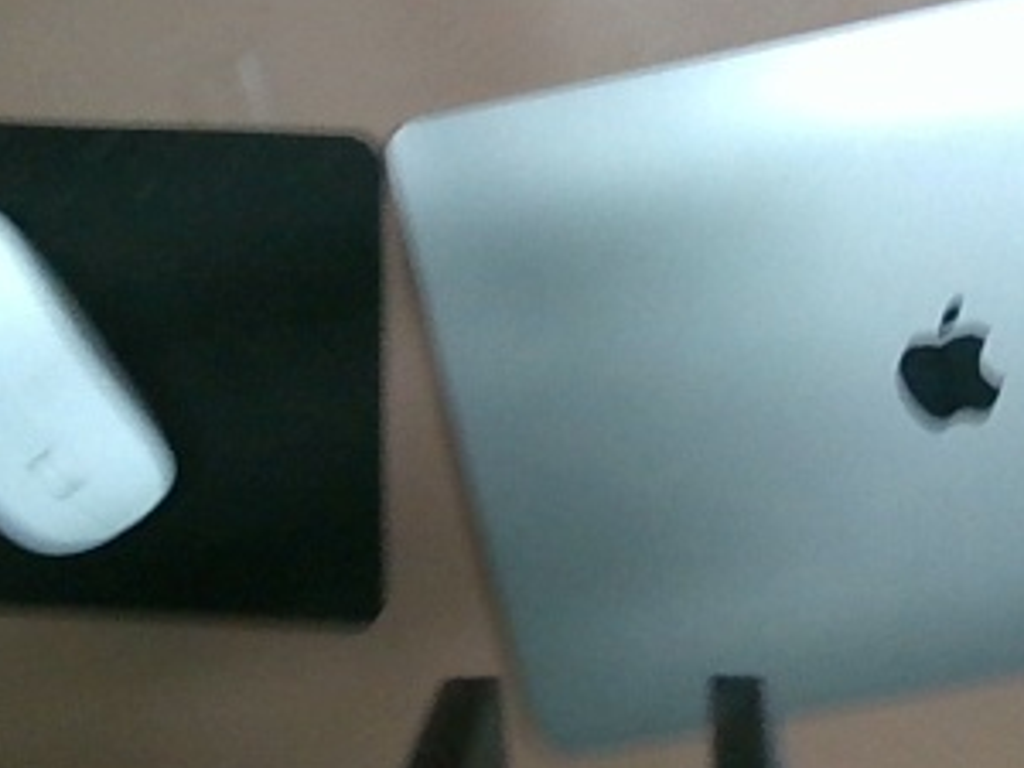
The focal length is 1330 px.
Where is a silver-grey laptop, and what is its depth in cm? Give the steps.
Pixel: (977, 339)
Edge pixels: (882, 20), (1015, 669)
Size in pixels = √((1015 − 882)² + (669 − 20)²) = 662 px
True size ≈ 21.0 cm
Distance = focal length × true size ÷ size in pixels = 1330 × 21.0 ÷ 662 = 42.2 cm
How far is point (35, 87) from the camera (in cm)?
40.8
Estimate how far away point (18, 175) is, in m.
0.411
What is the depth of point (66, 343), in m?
0.401
